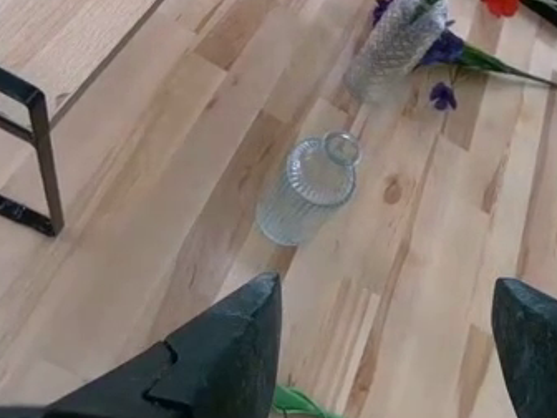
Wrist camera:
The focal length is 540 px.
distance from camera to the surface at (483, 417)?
The depth is 46.1 cm.

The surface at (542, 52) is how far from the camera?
Its depth is about 69.6 cm.

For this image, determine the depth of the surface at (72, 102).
Somewhere near 31.1 cm.

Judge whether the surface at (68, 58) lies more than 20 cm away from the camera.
yes

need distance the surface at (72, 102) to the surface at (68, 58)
Best guess: 2.4 cm.

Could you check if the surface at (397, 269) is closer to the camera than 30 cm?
no

